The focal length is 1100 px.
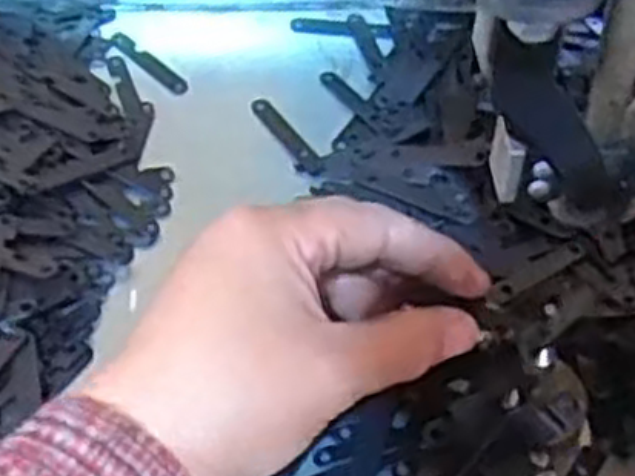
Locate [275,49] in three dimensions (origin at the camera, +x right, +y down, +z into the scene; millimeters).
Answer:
(-20, -89, 525)

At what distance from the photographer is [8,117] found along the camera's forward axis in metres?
0.470

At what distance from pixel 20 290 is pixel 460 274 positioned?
161mm

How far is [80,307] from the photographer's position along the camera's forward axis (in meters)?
0.411

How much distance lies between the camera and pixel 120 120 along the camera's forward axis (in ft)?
1.587

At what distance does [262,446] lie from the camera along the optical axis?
306 millimetres

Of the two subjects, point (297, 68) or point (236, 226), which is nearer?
point (236, 226)

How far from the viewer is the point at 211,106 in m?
0.499

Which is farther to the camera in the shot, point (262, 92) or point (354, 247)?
point (262, 92)

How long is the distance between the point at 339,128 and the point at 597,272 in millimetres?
135

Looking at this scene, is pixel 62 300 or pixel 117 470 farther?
pixel 62 300

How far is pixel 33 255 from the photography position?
41.5cm

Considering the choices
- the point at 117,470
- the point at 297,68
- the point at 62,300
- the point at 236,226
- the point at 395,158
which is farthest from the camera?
the point at 297,68

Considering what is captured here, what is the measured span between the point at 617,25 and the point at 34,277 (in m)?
0.235

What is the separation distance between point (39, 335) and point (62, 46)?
0.176 meters

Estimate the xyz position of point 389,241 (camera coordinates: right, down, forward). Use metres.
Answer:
(0.022, 0.001, 0.343)

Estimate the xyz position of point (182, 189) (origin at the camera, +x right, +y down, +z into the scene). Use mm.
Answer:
(-57, -20, 464)

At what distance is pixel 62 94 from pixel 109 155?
0.146ft

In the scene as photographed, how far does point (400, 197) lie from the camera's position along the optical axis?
1.459ft

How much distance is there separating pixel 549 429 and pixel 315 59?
9.07 inches

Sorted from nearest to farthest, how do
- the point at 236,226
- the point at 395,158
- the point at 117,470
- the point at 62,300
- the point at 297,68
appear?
the point at 117,470
the point at 236,226
the point at 62,300
the point at 395,158
the point at 297,68

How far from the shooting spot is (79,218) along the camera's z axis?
1.438ft

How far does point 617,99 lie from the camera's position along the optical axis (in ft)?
0.914
